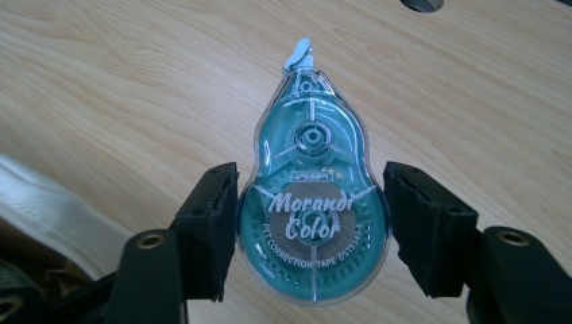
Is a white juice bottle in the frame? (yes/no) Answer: no
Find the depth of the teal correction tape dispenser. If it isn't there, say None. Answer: about 0.083 m
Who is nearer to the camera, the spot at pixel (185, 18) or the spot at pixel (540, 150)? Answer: the spot at pixel (540, 150)
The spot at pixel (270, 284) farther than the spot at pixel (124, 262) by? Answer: about 0.025 m
